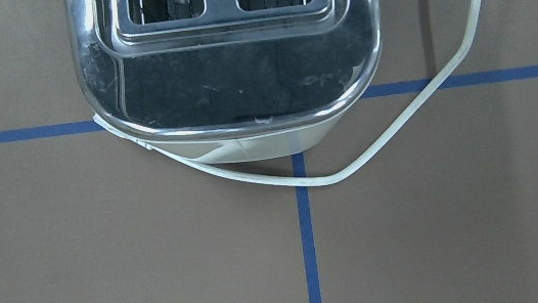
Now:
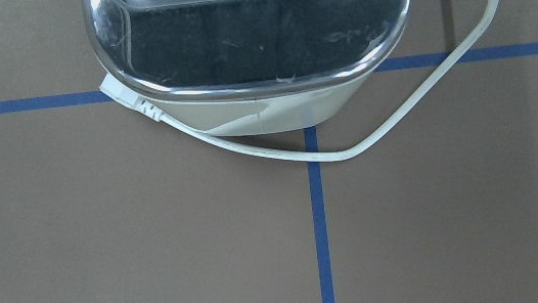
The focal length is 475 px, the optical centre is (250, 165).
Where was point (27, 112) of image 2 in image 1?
[23, 141]
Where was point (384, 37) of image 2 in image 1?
[357, 77]
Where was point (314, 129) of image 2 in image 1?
[301, 155]
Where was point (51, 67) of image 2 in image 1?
[47, 97]
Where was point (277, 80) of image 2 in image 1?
[256, 121]
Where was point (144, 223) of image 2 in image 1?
[138, 248]
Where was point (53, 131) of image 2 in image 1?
[49, 160]
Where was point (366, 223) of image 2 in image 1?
[353, 245]
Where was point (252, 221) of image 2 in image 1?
[242, 245]
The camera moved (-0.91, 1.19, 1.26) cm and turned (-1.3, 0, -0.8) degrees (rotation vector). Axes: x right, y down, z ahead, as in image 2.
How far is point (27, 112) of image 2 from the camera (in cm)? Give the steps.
Same point in image 1: (23, 141)
Lens distortion: small
With the camera's turn undone = (23, 141) rotated by (1.3, 0, 0.8) degrees = (23, 127)
Disparity in y = 127 − 112 = 15 px
Pixels from centre = 127 − 165 = -38 px
Depth = (focal length × move down − pixels from centre × move ahead) / disparity = (475 × 1.19 − (-38) × 1.26) / 15 = (565.25 − (-47.88)) / 15 = 613.13 / 15 = 40.9 cm
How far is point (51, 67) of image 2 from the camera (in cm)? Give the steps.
Same point in image 1: (47, 97)
Lens distortion: small
With the camera's turn undone = (47, 97) rotated by (1.3, 0, 0.8) degrees = (47, 83)
Disparity in y = 83 − 67 = 16 px
Pixels from centre = 83 − 165 = -82 px
Depth = (focal length × move down − pixels from centre × move ahead) / disparity = (475 × 1.19 − (-82) × 1.26) / 16 = (565.25 − (-103.32)) / 16 = 668.57 / 16 = 41.8 cm
